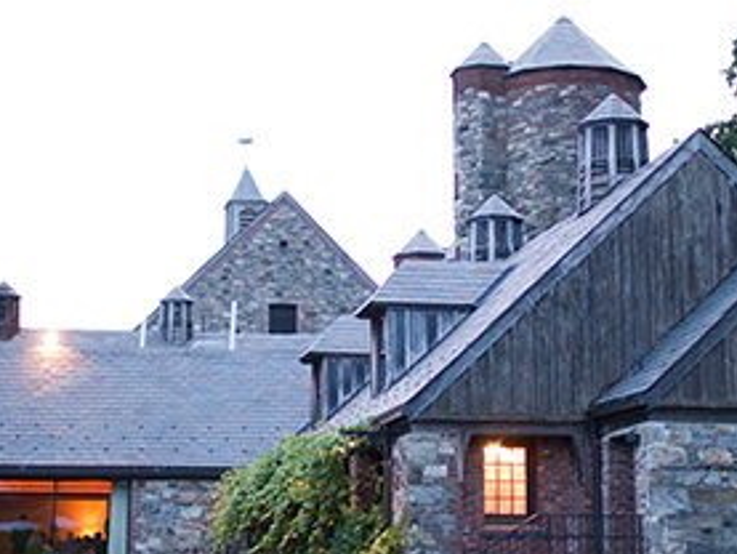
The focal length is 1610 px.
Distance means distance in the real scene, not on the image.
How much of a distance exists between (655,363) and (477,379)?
7.57ft

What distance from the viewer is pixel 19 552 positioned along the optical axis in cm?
2917

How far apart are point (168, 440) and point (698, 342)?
13288 millimetres

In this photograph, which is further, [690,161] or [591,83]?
[591,83]

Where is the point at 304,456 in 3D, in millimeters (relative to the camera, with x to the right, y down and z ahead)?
(-946, 2661, 23718)

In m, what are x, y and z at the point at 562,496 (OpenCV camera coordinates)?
(2.59, 2.93, 21.41)

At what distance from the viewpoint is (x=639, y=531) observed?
783 inches

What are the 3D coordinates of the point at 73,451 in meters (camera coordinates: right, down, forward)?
(-5.43, 3.20, 29.30)

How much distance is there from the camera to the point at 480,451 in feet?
70.1

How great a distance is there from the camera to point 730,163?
22839 mm

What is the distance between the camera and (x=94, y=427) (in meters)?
30.2

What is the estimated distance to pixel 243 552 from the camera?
28.9 metres

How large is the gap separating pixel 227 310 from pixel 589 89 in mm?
15563

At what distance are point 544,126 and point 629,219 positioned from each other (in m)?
9.82

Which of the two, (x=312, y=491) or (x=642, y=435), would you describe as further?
(x=312, y=491)

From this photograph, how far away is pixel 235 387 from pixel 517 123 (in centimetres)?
780

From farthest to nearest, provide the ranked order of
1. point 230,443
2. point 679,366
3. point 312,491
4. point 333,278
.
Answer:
1. point 333,278
2. point 230,443
3. point 312,491
4. point 679,366

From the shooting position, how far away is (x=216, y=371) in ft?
109

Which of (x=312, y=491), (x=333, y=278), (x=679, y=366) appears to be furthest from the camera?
(x=333, y=278)

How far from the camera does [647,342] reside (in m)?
21.8

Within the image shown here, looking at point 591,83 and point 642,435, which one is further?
point 591,83

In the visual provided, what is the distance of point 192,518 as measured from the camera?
29393mm

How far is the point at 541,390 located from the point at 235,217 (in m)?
31.4
